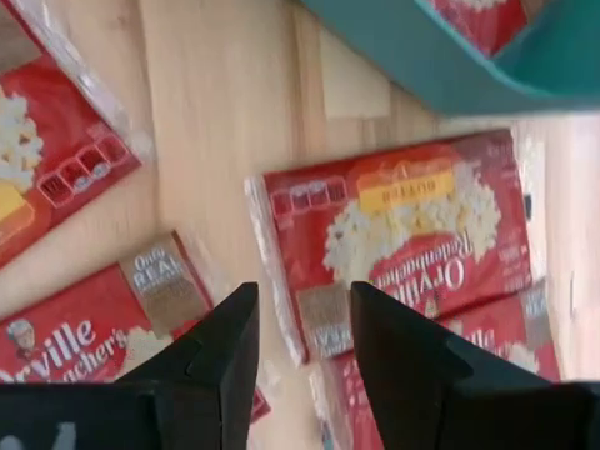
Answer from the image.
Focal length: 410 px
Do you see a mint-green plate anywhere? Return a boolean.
False
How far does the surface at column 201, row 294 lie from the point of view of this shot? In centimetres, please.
About 20.8 cm
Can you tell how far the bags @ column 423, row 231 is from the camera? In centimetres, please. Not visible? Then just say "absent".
About 24.6 cm
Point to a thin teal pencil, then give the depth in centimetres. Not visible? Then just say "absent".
absent
